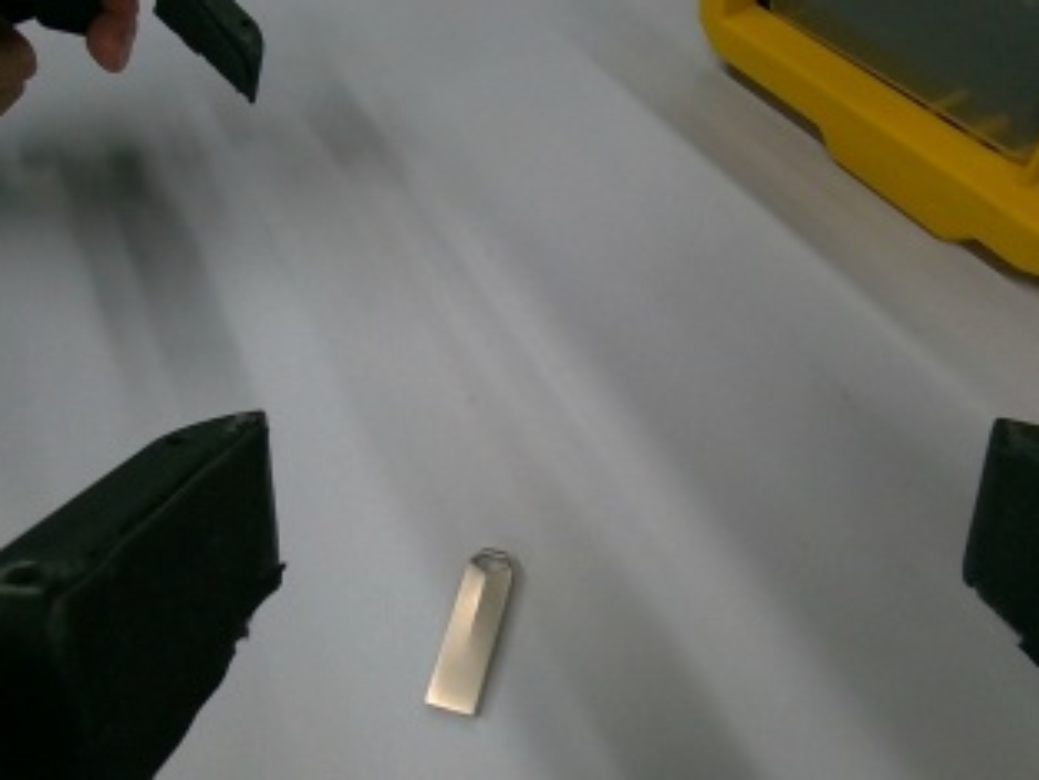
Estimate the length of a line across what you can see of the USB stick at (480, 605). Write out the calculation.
Actual span ≈ 3.9 cm
Edge pixels: (450, 708), (497, 549)
Apparent span = √((497 − 450)² + (708 − 549)²) = 166 px
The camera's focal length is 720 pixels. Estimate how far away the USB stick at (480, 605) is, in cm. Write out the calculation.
Depth = focal length × actual span ÷ apparent span = 720 × 3.9 ÷ 166 = 16.9 cm
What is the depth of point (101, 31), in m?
0.226
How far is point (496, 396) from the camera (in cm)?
21.4
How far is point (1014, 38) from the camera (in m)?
0.186
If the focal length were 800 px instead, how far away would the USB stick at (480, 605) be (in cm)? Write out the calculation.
Depth = focal length × actual span ÷ apparent span = 800 × 3.9 ÷ 166 = 18.8 cm
